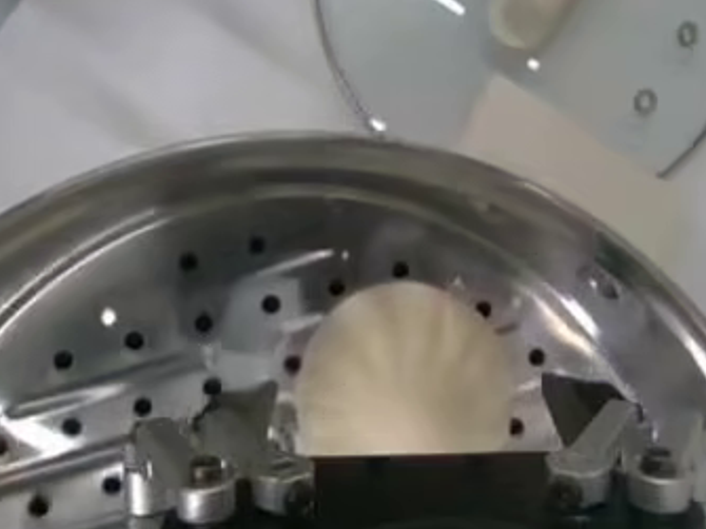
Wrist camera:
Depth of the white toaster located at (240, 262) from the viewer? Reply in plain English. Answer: I don't see any white toaster in this image.
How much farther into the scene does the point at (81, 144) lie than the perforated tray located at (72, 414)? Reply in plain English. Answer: Approximately 6 inches.
